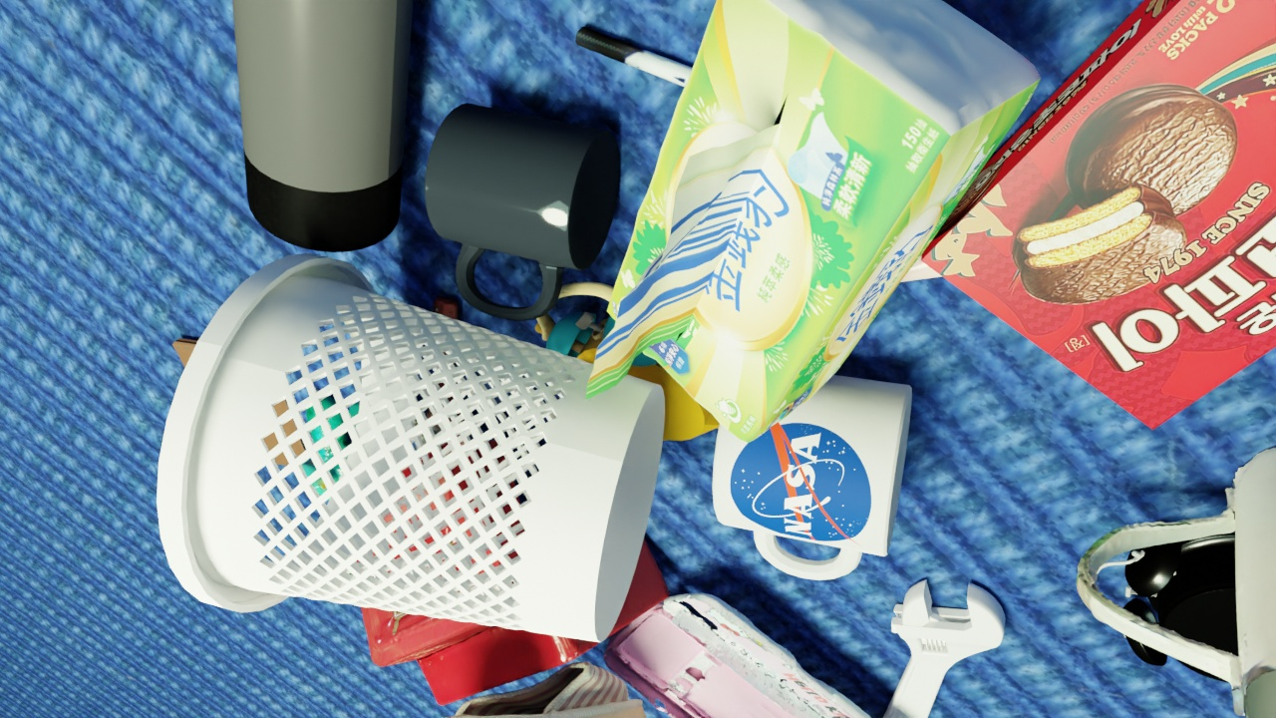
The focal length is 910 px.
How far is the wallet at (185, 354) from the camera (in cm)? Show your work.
Endpoints: (183, 336), (270, 448)
Actual span ~ 11.4 cm
Apparent span = sqrt((270 - 183)**2 + (448 - 336)**2) = 142 px
Distance = focal length * actual span / apparent span = 910 * 11.4 / 142 = 73.1 cm
